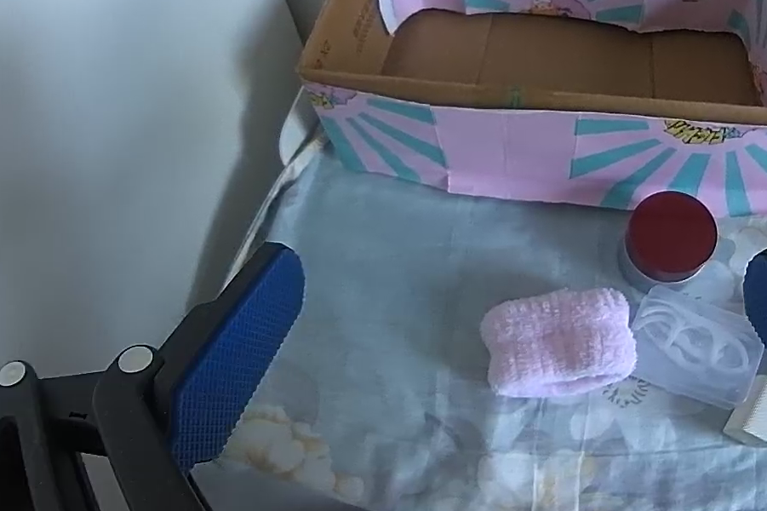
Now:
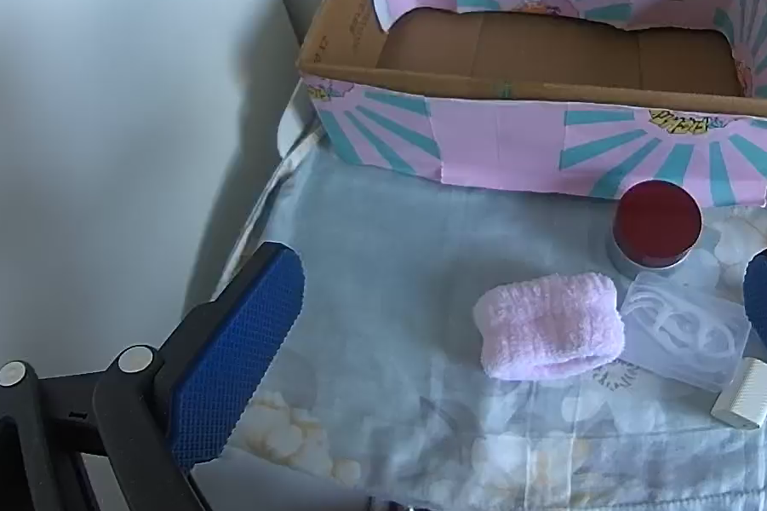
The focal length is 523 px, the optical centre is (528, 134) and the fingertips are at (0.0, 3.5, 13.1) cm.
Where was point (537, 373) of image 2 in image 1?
[546, 390]
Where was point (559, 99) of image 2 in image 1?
[569, 108]
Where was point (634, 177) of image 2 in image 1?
[648, 187]
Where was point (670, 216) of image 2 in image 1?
[684, 228]
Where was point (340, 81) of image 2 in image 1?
[342, 88]
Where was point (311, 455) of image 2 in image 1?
[313, 470]
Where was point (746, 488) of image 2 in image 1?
[757, 507]
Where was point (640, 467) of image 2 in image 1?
[649, 486]
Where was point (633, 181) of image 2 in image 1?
[647, 192]
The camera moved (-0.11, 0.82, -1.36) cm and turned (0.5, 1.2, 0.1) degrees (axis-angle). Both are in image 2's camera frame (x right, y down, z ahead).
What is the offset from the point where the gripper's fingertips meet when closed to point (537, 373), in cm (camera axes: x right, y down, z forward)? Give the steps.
Same point in image 1: (546, 390)
Lens distortion: too large to triangulate
Depth: about 29.8 cm
Right of the camera: about 0.6 cm
Down from the camera: about 14.7 cm
Offset = (right, down, depth) - fingertips = (0.6, 14.7, 29.8) - (0.0, 3.5, 13.1) = (0.6, 11.2, 16.7) cm
Between the fingers? no
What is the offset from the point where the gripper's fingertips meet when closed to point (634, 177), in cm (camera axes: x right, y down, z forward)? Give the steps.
Same point in image 1: (648, 187)
Lens distortion: small
Corrected for the turn = (648, 187) rotated by (-0.5, -1.2, -0.1) degrees = (637, 191)
Parallax in y = 191 - 177 = 14 px
Pixels from centre = 191 - 134 = 57 px
Depth = (focal length * move down - pixels from centre * move ahead) / parallax = (523 * 0.82 - 57 * (-1.36)) / 14 = (428.86 - (-77.52)) / 14 = 506.38 / 14 = 36.2 cm
Right of the camera: about 7.5 cm
Down from the camera: about 3.0 cm
Offset = (right, down, depth) - fingertips = (7.5, 3.0, 36.2) - (0.0, 3.5, 13.1) = (7.5, -0.5, 23.1) cm
Between the fingers? no
